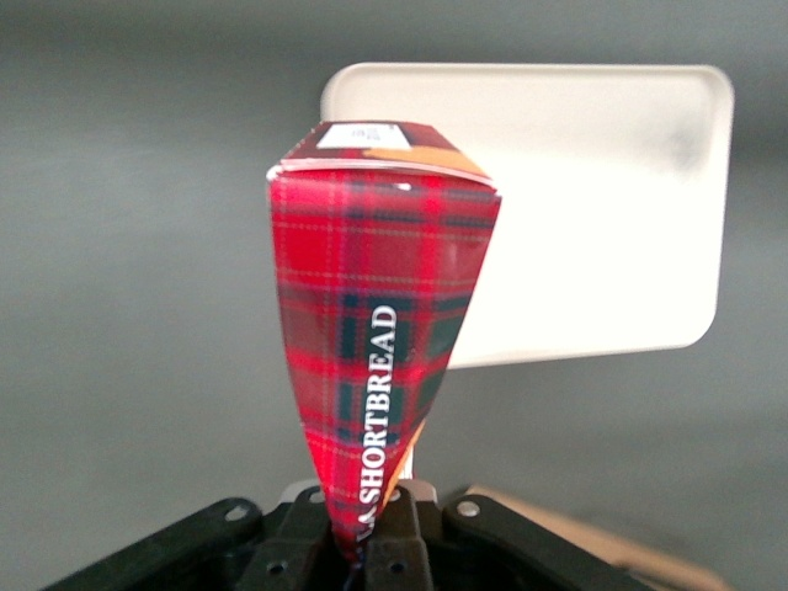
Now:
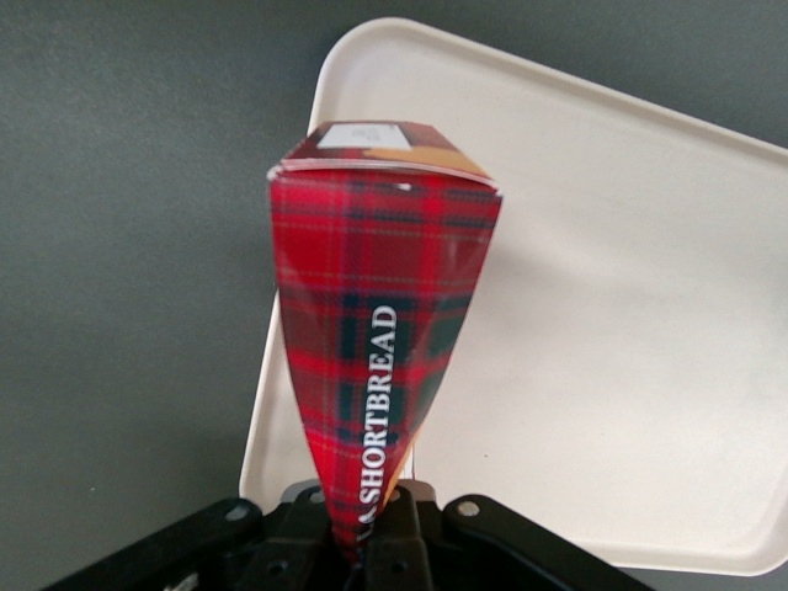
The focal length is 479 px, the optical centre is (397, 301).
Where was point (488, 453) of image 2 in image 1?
[483, 295]
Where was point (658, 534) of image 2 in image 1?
[615, 328]
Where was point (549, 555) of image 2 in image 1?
on the gripper
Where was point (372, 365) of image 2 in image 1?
moved
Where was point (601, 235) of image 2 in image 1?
[509, 144]
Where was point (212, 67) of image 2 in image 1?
[271, 114]
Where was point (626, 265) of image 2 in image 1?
[531, 157]
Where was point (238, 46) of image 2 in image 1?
[281, 99]
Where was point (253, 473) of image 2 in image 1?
hidden
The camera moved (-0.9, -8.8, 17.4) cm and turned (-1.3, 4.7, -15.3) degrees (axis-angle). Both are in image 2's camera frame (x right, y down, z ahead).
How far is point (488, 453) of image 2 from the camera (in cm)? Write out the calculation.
Match in image 1: (483, 295)
Lens distortion: small
Corrected for the turn = (483, 295) rotated by (1.3, -4.7, 15.3) degrees = (443, 302)
Shift in y = 302 - 453 = -151 px
Pixels from centre = 302 - 301 = 1 px
Depth = (focal length * move down - pixels from centre * move ahead) / shift = (479 * (-8.8) - 1 * 17.4) / (-151) = (-4215.2 - 17.4) / (-151) = -4232.6 / (-151) = 28.0 cm
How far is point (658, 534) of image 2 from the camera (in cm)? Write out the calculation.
Match in image 1: (615, 328)
Lens distortion: small
Corrected for the turn = (615, 328) rotated by (1.3, -4.7, 15.3) degrees = (556, 366)
Shift in y = 366 - 534 = -168 px
Pixels from centre = 366 - 301 = 65 px
Depth = (focal length * move down - pixels from centre * move ahead) / shift = (479 * (-8.8) - 65 * 17.4) / (-168) = (-4215.2 - 1131) / (-168) = -5346.2 / (-168) = 31.8 cm
